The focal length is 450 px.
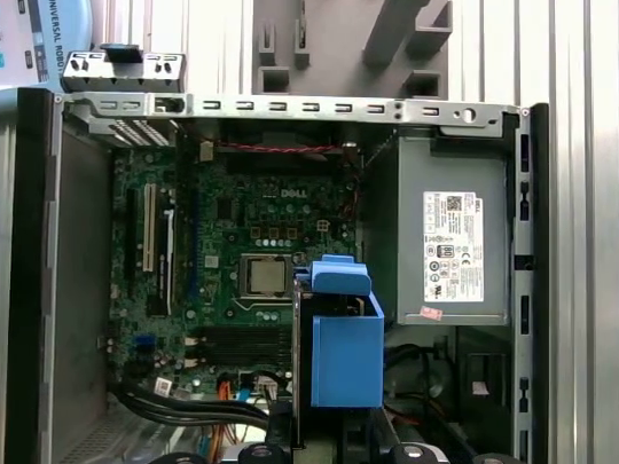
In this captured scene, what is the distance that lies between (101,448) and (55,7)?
40.8 cm

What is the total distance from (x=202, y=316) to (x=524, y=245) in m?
0.296

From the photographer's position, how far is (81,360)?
390 mm

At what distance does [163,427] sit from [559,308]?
419 mm

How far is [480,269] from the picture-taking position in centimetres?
32.0

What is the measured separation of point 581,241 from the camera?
49.0 centimetres

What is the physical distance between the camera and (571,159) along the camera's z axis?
1.621ft

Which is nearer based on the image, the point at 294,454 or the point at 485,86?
the point at 294,454

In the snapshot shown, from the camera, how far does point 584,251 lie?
489 mm

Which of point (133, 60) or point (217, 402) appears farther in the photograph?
point (217, 402)

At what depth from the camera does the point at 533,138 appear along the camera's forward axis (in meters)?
0.318

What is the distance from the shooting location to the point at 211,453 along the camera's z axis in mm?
384

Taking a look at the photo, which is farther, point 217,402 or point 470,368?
point 217,402

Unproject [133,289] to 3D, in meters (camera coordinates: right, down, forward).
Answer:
(-0.173, 0.056, 0.440)

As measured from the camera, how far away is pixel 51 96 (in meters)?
0.301

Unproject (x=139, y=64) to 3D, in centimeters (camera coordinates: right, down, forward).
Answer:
(-13.0, -12.8, 34.4)

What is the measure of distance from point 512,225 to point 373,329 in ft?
0.763
